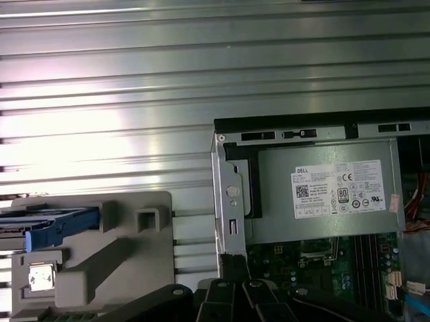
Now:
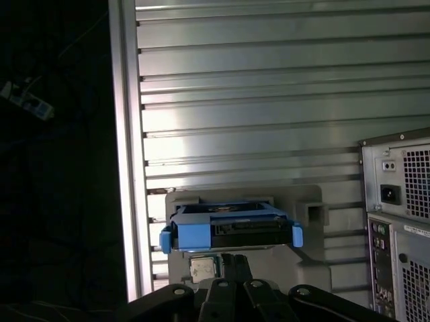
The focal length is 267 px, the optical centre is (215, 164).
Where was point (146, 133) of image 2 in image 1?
[2, 139]
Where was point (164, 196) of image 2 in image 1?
[11, 202]
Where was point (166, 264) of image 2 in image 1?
[10, 272]
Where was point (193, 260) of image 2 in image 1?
[31, 267]
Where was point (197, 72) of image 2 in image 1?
[52, 79]
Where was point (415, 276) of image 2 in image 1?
hidden
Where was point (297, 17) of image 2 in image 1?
[153, 25]
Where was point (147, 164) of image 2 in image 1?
[2, 170]
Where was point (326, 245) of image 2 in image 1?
[177, 253]
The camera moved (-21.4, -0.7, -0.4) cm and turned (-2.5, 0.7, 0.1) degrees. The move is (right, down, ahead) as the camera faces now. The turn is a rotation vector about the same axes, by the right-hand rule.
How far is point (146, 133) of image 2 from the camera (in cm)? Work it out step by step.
Same point in image 1: (2, 139)
Lens distortion: small
Without the rotation = (2, 139) rotated by (2.5, -0.7, -0.1) degrees = (-5, 127)
Disparity in x = -5 - 146 = -151 px
Pixels from centre = -5 - 215 = -220 px
Depth = (focal length · move right - pixels from centre · move ahead) / disparity = (267 · (-21.4) - (-220) · (-0.4)) / (-151) = (-5713.8 - 88) / (-151) = -5801.8 / (-151) = 38.4 cm
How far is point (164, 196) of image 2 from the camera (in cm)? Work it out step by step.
Same point in image 1: (11, 202)
Lens distortion: small
Without the rotation = (11, 202) rotated by (2.5, -0.7, -0.1) degrees = (7, 191)
Disparity in x = 7 - 164 = -157 px
Pixels from centre = 7 - 215 = -208 px
Depth = (focal length · move right - pixels from centre · move ahead) / disparity = (267 · (-21.4) - (-208) · (-0.4)) / (-157) = (-5713.8 - 83.2) / (-157) = -5797 / (-157) = 36.9 cm
